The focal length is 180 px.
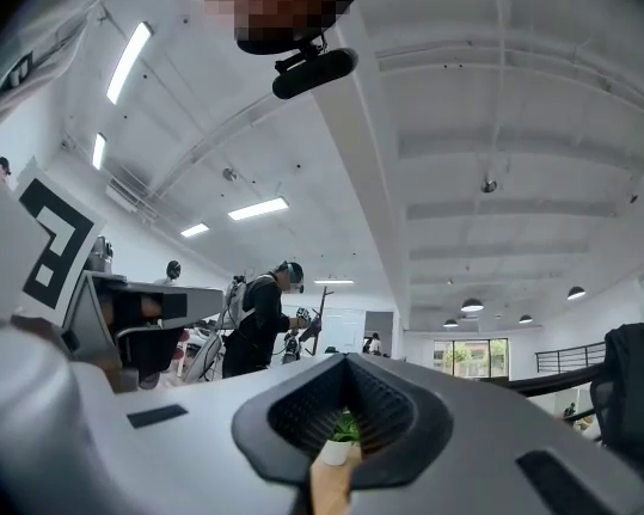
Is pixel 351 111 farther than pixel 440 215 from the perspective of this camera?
No

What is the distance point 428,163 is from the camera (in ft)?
7.17

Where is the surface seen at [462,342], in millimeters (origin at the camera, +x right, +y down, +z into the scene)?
(5225, 3196, 5151)

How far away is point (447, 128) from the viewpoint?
64.67 inches

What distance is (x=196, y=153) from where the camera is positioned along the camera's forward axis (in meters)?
2.49

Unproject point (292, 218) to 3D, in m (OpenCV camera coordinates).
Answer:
(-0.675, -0.883, 4.023)

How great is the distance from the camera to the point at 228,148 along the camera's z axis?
2579 mm

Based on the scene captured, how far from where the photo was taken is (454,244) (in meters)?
3.50

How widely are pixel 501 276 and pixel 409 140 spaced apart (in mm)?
4946

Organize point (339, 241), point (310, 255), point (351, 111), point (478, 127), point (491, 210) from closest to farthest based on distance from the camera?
point (351, 111)
point (478, 127)
point (491, 210)
point (339, 241)
point (310, 255)

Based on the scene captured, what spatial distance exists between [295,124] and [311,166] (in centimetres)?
70.8

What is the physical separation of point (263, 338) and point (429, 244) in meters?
3.98

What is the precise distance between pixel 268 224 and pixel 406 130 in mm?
3532

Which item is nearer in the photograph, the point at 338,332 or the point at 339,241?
the point at 339,241

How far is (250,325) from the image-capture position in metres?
1.17

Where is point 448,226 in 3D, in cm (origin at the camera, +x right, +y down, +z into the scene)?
(253.5, -65.8, 310.1)

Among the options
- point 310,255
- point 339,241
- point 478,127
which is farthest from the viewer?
point 310,255

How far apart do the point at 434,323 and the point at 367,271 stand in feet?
10.64

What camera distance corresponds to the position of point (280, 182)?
3.14m

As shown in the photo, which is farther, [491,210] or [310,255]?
[310,255]

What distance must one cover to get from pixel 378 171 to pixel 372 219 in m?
0.47

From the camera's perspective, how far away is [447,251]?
3.77 meters

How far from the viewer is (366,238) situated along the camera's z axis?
414.8cm
